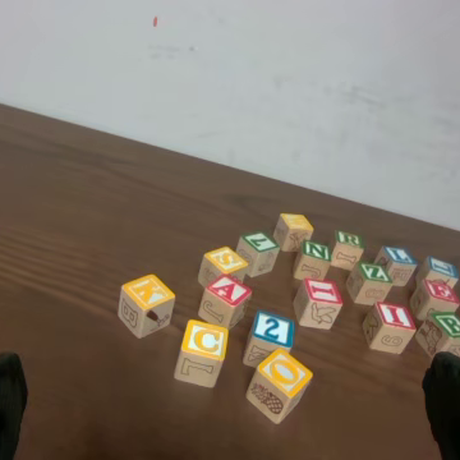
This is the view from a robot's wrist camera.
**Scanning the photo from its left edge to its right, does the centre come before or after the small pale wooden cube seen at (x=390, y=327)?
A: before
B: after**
A

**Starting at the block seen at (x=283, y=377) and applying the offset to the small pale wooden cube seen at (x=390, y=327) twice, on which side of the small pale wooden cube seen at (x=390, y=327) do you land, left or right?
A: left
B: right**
B

